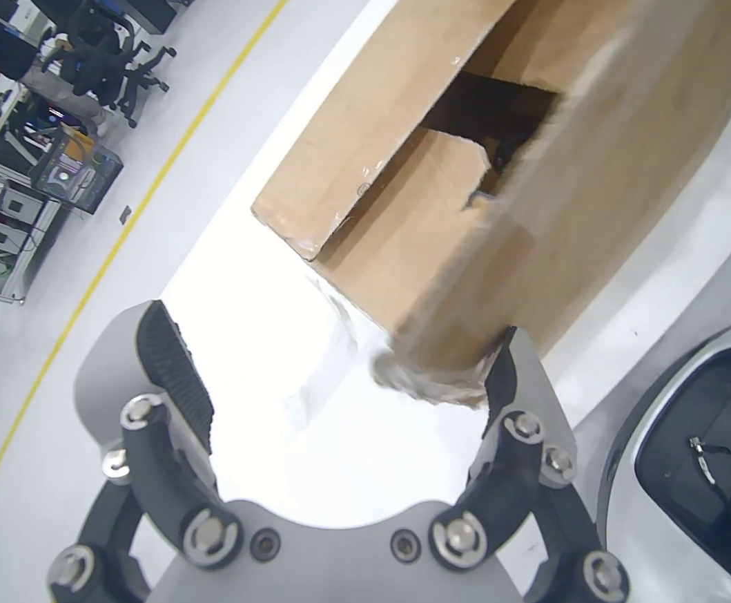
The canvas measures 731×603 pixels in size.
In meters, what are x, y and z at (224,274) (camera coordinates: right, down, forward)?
(-0.231, -0.044, 0.526)

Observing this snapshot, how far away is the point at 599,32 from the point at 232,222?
515mm

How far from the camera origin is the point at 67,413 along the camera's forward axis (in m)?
1.766

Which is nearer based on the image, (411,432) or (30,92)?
(411,432)

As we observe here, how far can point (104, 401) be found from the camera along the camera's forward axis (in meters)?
0.079

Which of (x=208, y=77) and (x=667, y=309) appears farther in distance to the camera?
(x=208, y=77)

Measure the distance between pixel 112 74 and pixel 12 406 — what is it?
2642 millimetres

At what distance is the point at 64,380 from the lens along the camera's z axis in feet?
6.168

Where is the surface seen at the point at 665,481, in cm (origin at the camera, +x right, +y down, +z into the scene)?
(46.4, 27.7, 49.7)

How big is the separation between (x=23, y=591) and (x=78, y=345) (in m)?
1.542

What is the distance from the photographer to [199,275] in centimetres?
55.4

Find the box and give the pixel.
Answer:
(530, 220)

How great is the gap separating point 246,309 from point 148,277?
5.343ft

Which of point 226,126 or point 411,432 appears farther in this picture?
point 226,126

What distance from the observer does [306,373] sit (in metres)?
0.409

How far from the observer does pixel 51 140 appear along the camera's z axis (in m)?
2.051

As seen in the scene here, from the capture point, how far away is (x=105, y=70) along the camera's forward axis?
2.120 meters

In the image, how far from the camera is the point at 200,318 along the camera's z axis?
1.722 feet
